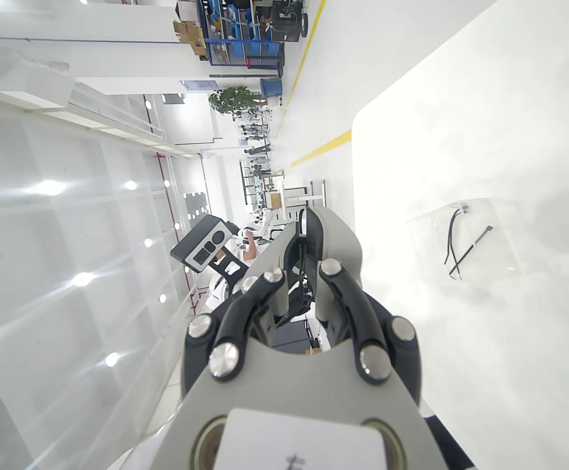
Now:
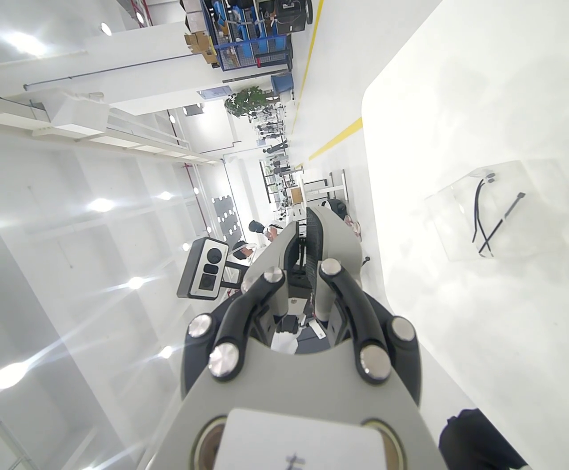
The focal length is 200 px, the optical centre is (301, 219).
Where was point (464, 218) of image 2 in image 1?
[439, 242]
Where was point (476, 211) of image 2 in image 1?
[449, 237]
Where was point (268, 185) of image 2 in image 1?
[246, 186]
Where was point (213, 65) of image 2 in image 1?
[201, 57]
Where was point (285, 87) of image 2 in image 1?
[274, 92]
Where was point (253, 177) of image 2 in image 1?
[231, 176]
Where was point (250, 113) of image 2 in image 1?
[234, 111]
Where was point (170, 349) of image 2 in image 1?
[115, 356]
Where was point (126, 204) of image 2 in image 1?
[81, 190]
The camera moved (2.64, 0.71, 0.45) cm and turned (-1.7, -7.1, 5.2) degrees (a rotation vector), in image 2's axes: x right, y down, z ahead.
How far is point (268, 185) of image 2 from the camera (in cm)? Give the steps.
In image 1: (246, 186)
Lens distortion: small
Without the rotation = (246, 186) rotated by (1.7, 7.1, -5.2) degrees = (269, 185)
Parallax in x = 269 - 268 = 1 px, too small to triangulate
Estimated depth ≈ 692.8 cm
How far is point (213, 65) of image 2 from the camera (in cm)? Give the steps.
In image 1: (201, 57)
Lens distortion: small
Without the rotation = (201, 57) rotated by (1.7, 7.1, -5.2) degrees = (215, 65)
Parallax in x = 215 - 213 = 2 px, too small to triangulate
Estimated depth ≈ 407.5 cm
